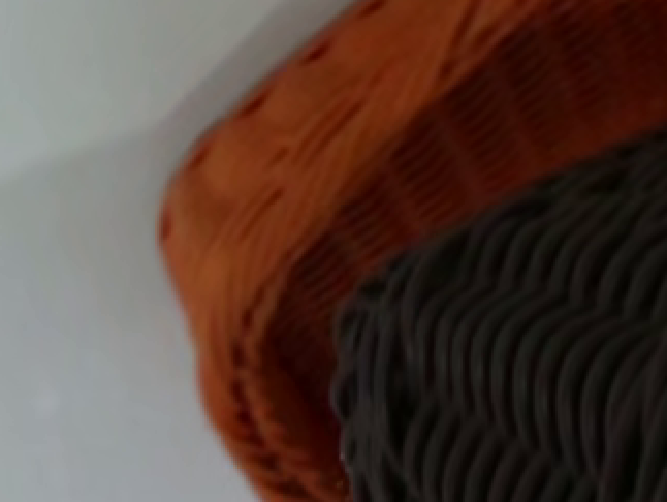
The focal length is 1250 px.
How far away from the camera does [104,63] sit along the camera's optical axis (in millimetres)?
340

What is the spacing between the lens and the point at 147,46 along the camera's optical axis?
1.129 feet

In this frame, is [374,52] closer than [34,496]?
Yes

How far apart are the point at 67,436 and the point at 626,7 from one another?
0.24m

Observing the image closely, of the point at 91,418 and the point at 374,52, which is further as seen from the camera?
the point at 91,418

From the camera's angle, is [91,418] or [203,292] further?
[91,418]

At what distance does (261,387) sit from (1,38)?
0.11 metres

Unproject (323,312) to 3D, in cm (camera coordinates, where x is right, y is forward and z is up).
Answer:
(-0.3, 41.2, -2.0)

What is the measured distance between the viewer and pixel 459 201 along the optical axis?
42.6cm

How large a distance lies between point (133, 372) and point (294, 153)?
0.410 feet

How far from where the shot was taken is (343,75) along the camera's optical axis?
312 mm

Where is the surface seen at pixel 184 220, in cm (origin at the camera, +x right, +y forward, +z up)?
(-3.9, 33.0, 0.8)

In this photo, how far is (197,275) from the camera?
305mm

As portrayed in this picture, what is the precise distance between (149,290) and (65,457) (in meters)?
0.06

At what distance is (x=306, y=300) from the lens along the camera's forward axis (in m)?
0.40

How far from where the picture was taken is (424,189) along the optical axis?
0.41 metres

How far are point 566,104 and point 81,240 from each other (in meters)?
0.18

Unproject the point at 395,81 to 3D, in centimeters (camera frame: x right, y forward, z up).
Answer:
(1.5, 29.1, 4.0)

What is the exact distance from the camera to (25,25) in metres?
0.32

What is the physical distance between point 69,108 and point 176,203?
39 millimetres

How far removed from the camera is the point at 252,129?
0.33 metres
